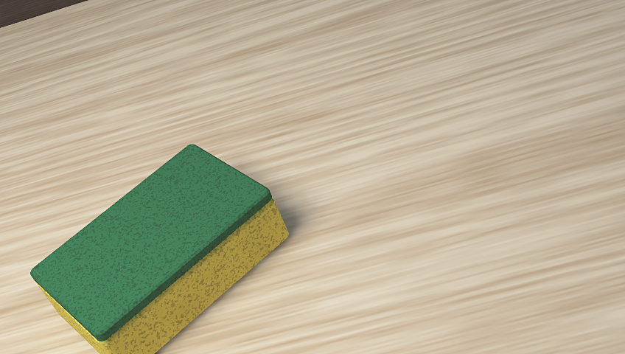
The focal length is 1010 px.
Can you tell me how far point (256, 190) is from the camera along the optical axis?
470mm

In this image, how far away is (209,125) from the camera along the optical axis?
0.575m

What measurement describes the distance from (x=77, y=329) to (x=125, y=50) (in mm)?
247

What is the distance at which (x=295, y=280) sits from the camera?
467mm

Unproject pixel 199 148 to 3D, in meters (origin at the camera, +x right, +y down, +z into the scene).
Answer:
(-0.057, -0.014, 0.507)

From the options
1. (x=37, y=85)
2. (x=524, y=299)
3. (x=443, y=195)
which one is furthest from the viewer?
(x=37, y=85)

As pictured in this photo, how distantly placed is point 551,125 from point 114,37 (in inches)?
12.66

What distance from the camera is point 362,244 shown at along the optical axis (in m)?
0.471

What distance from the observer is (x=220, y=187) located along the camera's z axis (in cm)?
47.9

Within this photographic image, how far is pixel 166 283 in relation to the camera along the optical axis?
0.446 metres

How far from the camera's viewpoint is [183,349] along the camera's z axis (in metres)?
0.456

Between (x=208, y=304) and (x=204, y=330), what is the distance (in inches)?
0.51

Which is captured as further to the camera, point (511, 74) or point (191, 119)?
point (191, 119)

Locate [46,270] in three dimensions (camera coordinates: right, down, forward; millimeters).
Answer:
(-125, 44, 473)

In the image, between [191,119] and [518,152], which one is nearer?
[518,152]

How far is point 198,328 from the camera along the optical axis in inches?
18.23

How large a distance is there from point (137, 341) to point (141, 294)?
22 millimetres

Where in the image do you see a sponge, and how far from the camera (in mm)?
(161, 254), 457 mm
